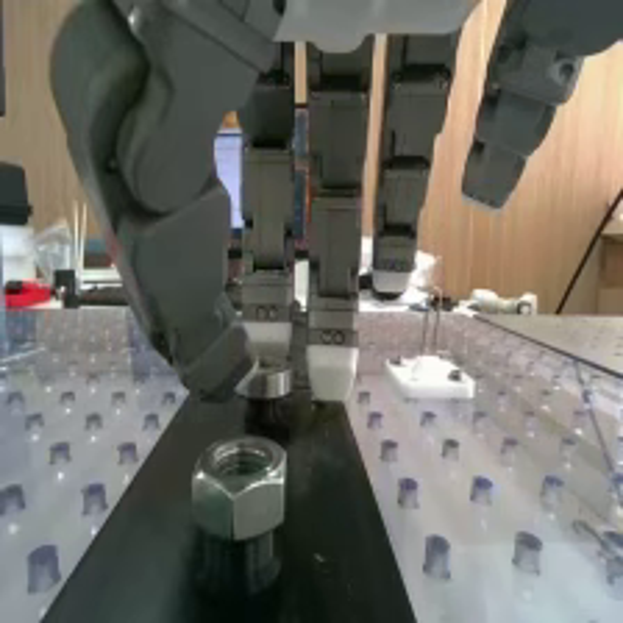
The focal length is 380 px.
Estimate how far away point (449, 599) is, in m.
0.084
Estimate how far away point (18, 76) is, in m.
2.436
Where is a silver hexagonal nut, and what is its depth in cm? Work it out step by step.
Pixel: (237, 485)
Endpoints: (193, 489), (285, 489)
Size in pixels = 285 − 193 = 92 px
Real size ≈ 1.8 cm
Distance from the camera = focal length × real size ÷ size in pixels = 380 × 1.8 ÷ 92 = 7.4 cm
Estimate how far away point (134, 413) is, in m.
0.169
